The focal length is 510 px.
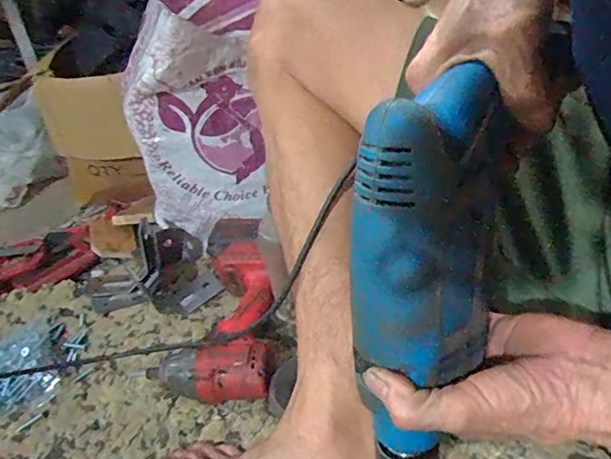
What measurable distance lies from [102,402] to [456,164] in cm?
49.5

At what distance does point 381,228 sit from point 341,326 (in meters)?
0.180

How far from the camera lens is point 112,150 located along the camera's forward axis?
2.945 feet

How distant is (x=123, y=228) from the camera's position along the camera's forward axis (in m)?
0.900

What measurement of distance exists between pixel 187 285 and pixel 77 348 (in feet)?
0.541

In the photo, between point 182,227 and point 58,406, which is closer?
point 58,406

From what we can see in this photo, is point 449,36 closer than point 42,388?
Yes

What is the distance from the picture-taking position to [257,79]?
484 mm

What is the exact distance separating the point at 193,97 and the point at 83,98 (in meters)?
0.285

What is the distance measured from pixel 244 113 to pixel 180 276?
9.87 inches

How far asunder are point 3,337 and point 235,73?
47.3cm

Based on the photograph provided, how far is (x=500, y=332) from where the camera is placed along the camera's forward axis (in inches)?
12.50

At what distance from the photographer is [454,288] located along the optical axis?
0.905ft

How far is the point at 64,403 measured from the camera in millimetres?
575

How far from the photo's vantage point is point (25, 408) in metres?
0.570

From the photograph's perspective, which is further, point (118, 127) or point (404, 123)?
point (118, 127)

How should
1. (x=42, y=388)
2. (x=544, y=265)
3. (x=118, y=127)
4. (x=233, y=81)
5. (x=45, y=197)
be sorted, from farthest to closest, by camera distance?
(x=45, y=197) → (x=118, y=127) → (x=233, y=81) → (x=42, y=388) → (x=544, y=265)

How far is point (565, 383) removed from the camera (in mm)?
258

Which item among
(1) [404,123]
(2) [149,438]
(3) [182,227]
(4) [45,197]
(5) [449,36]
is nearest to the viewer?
(1) [404,123]

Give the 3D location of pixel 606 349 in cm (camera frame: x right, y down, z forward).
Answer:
(15.1, 6.0, 26.5)

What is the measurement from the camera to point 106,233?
903 mm

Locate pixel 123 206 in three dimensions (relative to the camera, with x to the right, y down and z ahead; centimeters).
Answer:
(-36.5, -4.6, 100.9)

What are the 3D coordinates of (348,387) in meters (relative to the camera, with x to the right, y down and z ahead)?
(0.034, 0.125, 0.409)
